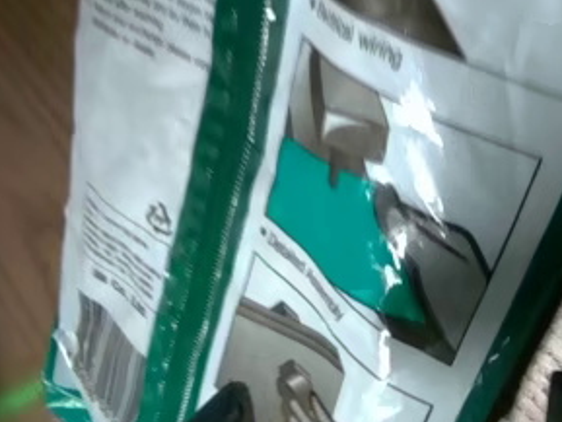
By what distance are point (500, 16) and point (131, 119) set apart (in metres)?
0.099

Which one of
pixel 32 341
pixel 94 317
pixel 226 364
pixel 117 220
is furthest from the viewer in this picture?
pixel 32 341

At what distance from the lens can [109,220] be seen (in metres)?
0.177

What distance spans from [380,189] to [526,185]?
0.081ft

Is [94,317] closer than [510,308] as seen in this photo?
No

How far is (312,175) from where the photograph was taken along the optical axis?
117mm

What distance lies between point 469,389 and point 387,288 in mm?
22

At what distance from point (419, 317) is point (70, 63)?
0.138 meters

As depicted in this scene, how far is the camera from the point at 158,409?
0.177 m

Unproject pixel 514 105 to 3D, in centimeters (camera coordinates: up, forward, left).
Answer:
(1.5, 8.7, -3.4)

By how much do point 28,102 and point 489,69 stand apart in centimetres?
17.2

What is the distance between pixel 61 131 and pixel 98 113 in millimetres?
45

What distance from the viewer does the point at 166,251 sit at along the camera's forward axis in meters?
0.160

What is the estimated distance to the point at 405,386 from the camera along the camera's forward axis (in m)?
0.110

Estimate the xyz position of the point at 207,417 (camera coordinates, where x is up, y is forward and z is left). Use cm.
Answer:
(-2.6, 8.3, 0.9)

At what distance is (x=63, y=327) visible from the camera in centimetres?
21.2

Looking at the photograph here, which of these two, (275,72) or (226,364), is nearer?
(275,72)

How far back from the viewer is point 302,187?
0.119 m

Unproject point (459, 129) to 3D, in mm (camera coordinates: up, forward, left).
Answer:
(12, 93, -27)

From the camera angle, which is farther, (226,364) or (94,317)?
(94,317)

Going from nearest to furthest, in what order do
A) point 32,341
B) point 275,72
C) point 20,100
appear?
1. point 275,72
2. point 20,100
3. point 32,341

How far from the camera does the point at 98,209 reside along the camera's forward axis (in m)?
0.180

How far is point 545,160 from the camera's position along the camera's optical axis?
0.087 meters
